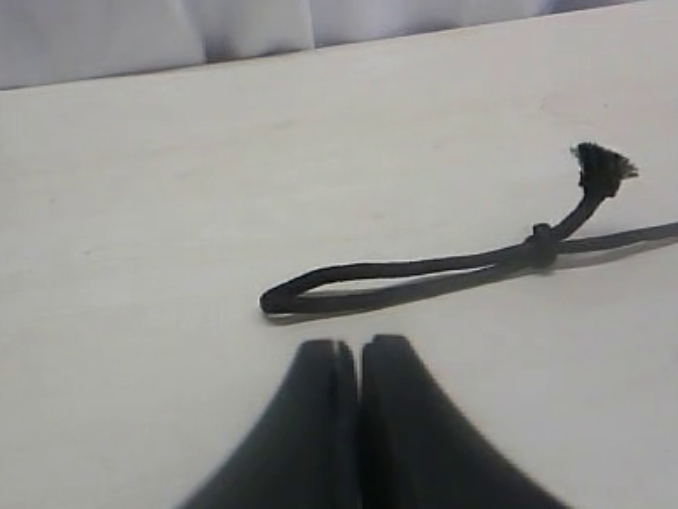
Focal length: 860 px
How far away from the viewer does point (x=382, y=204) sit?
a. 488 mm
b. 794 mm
a
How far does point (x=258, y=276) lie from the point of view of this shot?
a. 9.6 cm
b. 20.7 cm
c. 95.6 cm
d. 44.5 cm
d
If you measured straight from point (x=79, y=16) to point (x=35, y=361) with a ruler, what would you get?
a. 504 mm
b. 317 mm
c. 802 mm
b
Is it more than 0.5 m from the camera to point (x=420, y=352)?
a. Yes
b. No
b
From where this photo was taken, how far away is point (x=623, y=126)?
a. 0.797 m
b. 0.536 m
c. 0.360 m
b
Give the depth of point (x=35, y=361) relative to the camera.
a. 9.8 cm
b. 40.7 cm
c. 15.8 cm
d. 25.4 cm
b
